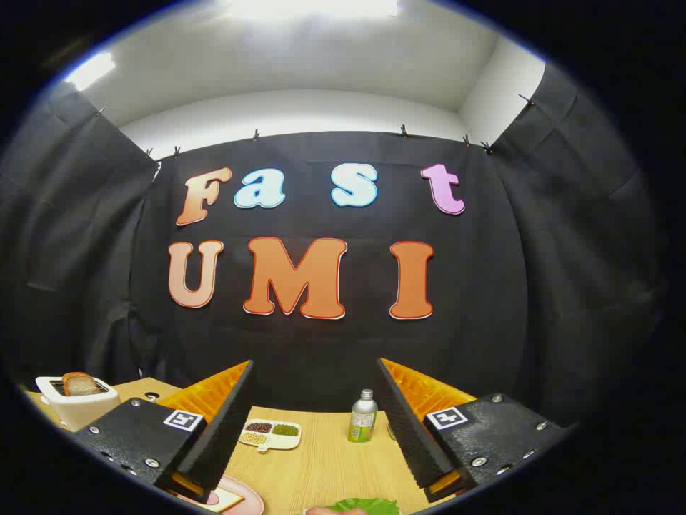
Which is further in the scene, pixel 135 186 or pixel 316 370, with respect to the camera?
pixel 135 186

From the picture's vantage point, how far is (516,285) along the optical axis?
28.91 inches

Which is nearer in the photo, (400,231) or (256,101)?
(400,231)

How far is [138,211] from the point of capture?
95.6 centimetres

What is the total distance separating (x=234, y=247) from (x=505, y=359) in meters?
1.204

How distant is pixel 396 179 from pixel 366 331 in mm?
663

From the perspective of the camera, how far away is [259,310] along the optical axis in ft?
2.565

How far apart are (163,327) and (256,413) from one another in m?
0.645

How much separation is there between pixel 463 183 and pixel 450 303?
0.566 meters

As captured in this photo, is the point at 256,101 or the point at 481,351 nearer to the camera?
the point at 481,351

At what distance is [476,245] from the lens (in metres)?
0.785

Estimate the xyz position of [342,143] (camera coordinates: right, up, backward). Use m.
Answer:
(0.012, 0.599, -0.960)

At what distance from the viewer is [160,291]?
0.845 metres

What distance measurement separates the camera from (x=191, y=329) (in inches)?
30.98

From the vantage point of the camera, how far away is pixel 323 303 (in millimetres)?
771

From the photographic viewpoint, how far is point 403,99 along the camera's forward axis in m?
1.223

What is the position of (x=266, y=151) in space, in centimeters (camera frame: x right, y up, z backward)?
(-35.7, 59.4, -99.1)
